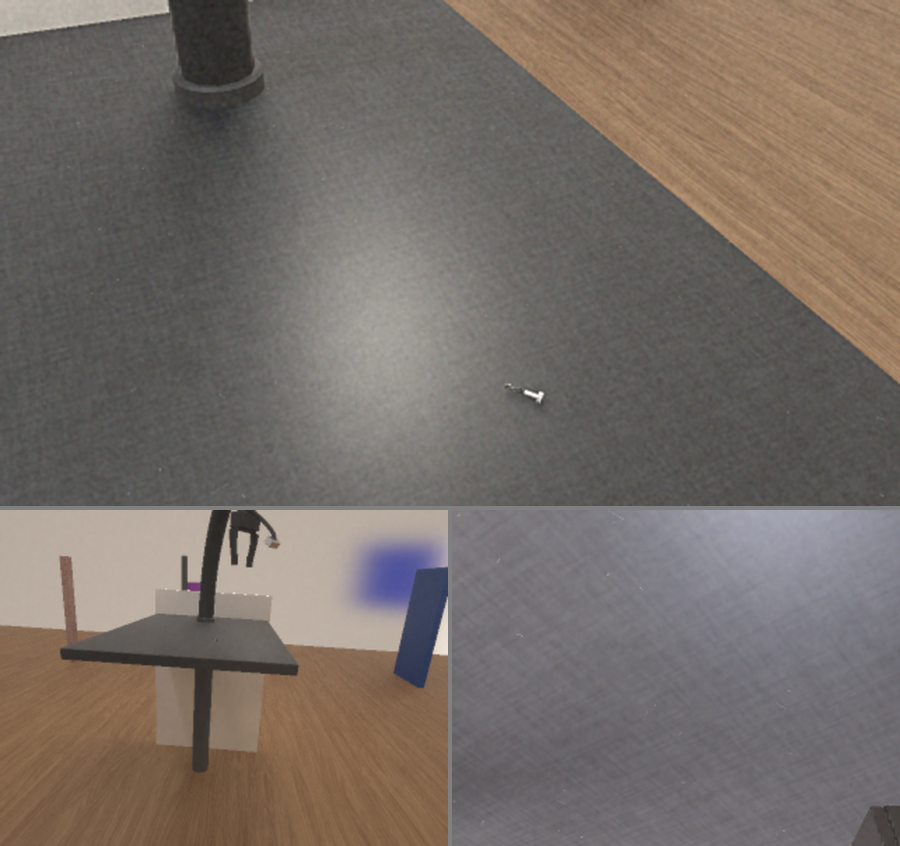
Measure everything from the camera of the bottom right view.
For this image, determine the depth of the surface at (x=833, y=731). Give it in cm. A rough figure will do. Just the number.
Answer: 49
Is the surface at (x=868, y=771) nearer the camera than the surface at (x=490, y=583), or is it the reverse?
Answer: surface at (x=490, y=583)
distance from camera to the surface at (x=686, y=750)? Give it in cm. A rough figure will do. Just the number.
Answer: 49
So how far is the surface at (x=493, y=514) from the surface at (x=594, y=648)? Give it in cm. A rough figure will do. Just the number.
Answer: 11
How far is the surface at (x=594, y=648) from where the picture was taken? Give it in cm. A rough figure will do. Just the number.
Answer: 41
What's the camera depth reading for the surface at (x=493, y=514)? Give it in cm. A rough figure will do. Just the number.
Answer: 34
